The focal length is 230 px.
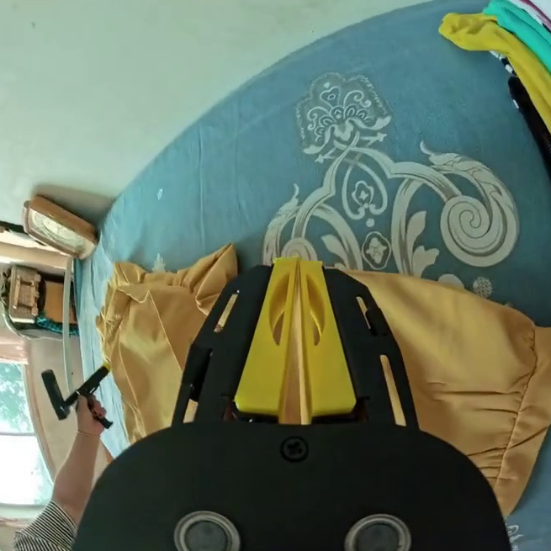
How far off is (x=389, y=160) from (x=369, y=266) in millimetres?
121

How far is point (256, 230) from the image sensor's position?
0.325m

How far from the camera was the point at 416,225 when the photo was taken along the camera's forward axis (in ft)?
0.653

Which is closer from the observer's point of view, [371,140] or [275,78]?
[371,140]

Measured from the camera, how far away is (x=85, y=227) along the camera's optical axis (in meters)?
0.893

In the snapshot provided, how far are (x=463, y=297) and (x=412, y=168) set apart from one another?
0.463 feet

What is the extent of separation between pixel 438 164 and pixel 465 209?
0.184 feet

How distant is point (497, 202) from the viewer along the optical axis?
5.87 inches

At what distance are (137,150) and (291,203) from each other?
63.7 centimetres

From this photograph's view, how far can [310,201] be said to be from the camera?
0.905 ft

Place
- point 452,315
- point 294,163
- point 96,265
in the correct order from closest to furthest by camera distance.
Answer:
1. point 452,315
2. point 294,163
3. point 96,265

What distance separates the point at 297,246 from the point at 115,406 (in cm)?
92.5

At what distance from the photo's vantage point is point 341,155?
0.835ft

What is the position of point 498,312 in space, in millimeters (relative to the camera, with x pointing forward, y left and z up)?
(131, -174, -32)

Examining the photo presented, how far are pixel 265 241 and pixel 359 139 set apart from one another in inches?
7.05

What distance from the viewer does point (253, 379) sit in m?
0.065

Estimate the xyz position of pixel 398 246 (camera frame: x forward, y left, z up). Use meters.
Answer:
(0.210, -0.121, 0.028)

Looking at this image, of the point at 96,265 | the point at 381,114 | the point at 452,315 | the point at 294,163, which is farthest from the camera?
the point at 96,265

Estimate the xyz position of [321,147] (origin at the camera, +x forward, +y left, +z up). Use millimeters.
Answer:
(272, -58, 166)

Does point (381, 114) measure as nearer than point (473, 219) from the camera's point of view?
No

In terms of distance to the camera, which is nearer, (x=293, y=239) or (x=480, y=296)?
(x=480, y=296)

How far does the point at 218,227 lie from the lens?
376mm

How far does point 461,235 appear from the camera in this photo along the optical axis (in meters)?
0.172
